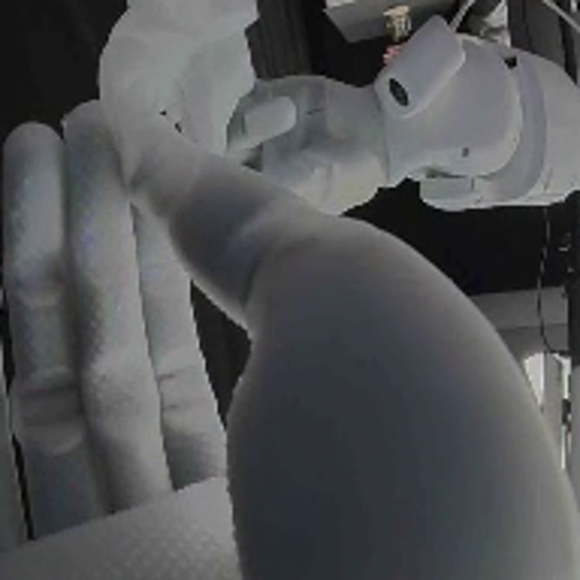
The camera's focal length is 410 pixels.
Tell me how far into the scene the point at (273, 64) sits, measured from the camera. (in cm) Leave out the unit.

170.8

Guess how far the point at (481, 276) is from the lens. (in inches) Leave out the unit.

110.5

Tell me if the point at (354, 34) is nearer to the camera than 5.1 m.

Yes

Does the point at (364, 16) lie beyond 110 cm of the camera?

Yes

